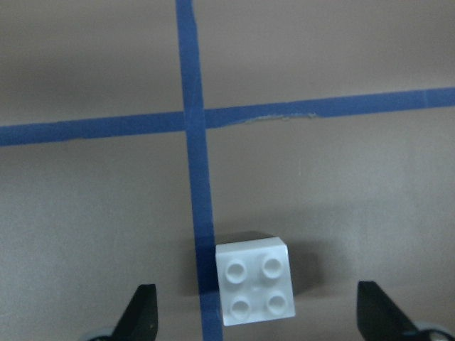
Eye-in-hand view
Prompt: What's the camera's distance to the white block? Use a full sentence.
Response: In camera coordinates, the white block has a depth of 14.7 cm.

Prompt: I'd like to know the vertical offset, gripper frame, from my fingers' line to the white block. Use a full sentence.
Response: To line the gripper up with the white block in its own frame, it must move 1.5 cm up.

